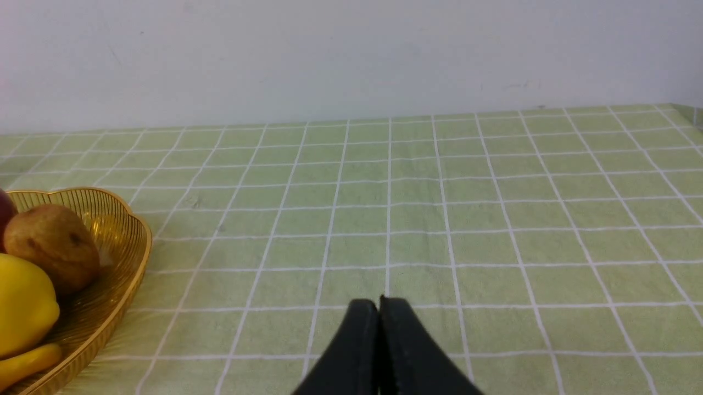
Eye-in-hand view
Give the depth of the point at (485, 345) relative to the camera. The depth is 30.7 cm.
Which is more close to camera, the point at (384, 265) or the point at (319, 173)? The point at (384, 265), I think.
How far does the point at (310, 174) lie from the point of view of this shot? I'd say 48.5 cm.
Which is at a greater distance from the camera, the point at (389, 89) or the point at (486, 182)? Looks like the point at (389, 89).
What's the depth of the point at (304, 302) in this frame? The point at (304, 302) sits about 34.5 cm away.
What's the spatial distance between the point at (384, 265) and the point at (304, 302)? Roughly 6.6 cm.
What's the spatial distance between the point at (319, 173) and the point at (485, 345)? Looks like 24.4 cm.
